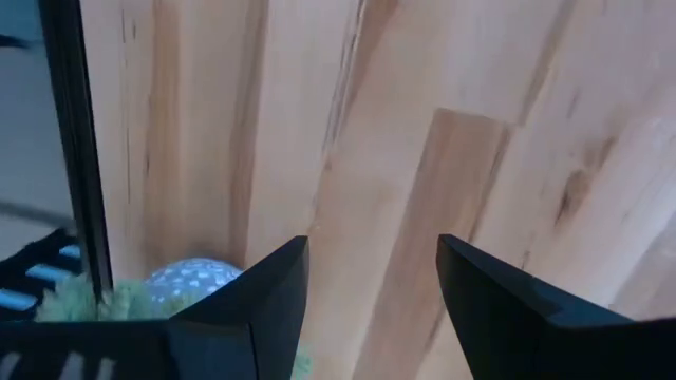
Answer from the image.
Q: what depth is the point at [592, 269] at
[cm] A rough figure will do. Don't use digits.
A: Nineteen centimetres.
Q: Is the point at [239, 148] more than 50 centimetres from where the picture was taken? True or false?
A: False.
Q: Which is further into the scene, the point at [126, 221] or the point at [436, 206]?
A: The point at [126, 221].
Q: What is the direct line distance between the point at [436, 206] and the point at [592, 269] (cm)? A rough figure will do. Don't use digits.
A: Nine centimetres.
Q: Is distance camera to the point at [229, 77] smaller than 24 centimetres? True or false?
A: True.
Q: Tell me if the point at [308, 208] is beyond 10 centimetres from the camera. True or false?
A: True.
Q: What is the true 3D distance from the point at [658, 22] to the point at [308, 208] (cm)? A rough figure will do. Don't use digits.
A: Eighteen centimetres.
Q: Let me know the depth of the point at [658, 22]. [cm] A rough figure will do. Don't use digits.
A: Fourteen centimetres.
